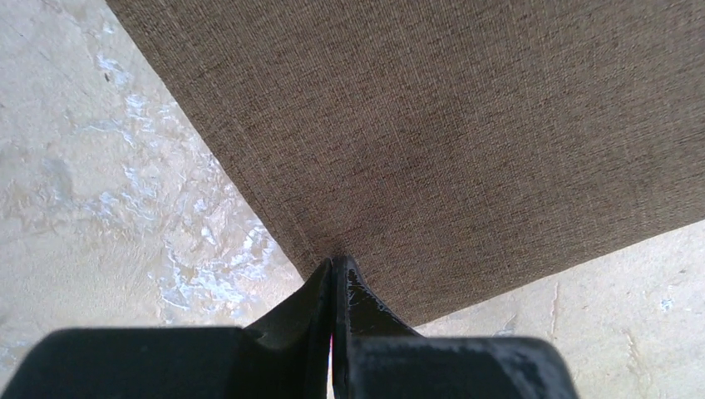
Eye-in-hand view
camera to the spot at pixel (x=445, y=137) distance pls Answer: 0.135 metres
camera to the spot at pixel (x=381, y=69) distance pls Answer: 0.122 metres
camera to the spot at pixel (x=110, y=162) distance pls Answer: 0.134 metres
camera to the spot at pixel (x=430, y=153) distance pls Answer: 0.137 metres
